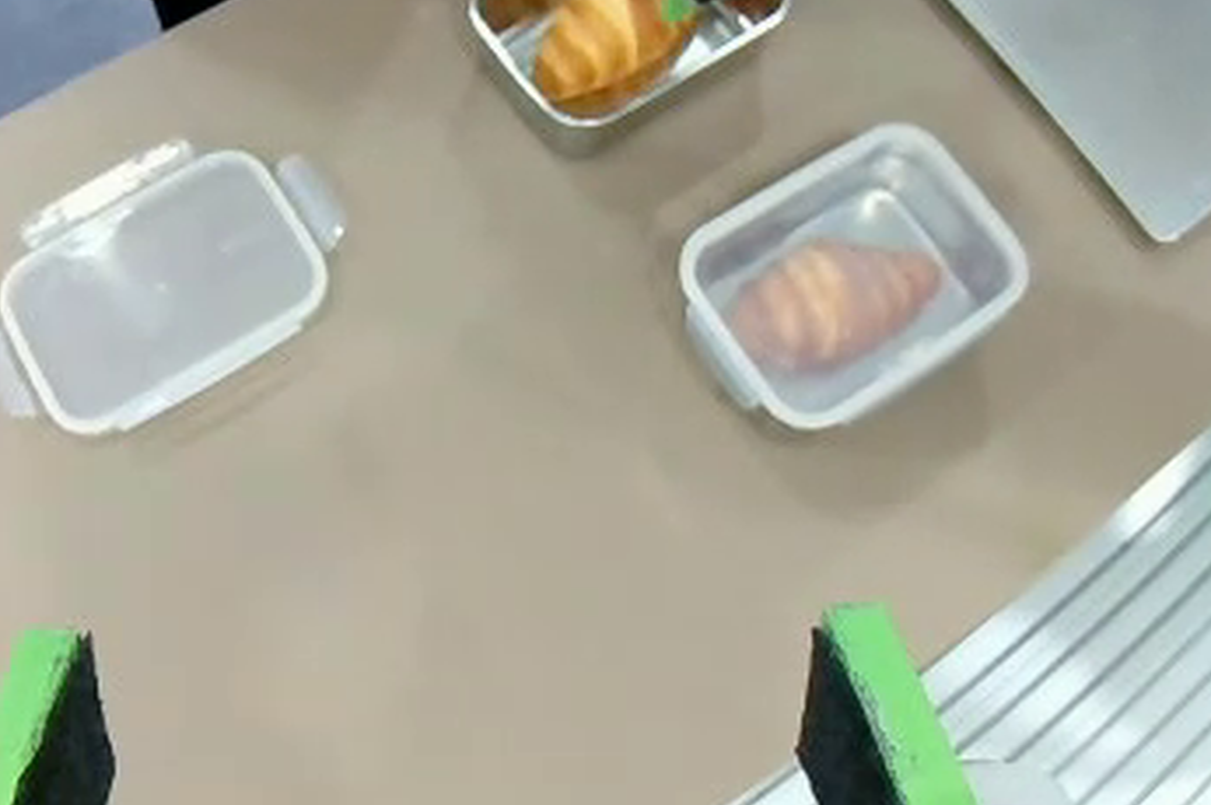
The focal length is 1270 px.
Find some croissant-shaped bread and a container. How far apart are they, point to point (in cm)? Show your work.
Croissant-shaped bread: pixel (834, 299), depth: about 73.7 cm
Container: pixel (890, 190), depth: about 75.9 cm
Gap across the image: about 8.1 cm
Depth gap = 75.9 - 73.7 = 2.2 cm
Straight-line distance = sqrt(gap across the image^2 + depth gap^2) = sqrt(8.1^2 + 2.2^2) = 8.4 cm
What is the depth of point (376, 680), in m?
0.665
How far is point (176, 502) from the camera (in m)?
0.704
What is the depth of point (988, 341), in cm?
73.7
